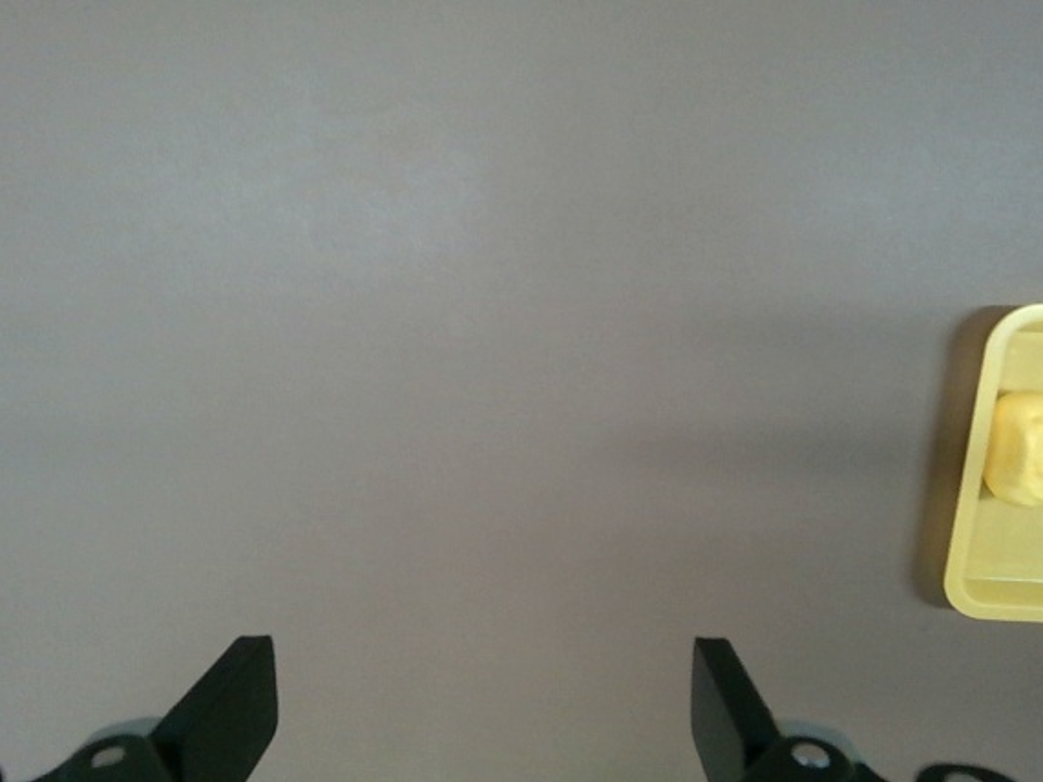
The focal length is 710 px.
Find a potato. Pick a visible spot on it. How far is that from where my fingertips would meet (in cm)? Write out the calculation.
Where the fingertips would meet: at (485, 684), depth ≈ 16.4 cm
Potato: at (1032, 444), depth ≈ 52.5 cm
Ahead = object depth − fingertip depth = 52.5 − 16.4 = 36.1 cm
Right of the fingertips ≈ 38.7 cm
Down from the fingertips ≈ -4.1 cm
Total distance = √(ahead² + right² + down²) = √(36.1² + 38.7² + (-4.1)²) = 53.1 cm
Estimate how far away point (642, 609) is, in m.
0.618
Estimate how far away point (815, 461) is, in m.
0.584
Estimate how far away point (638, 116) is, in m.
0.539
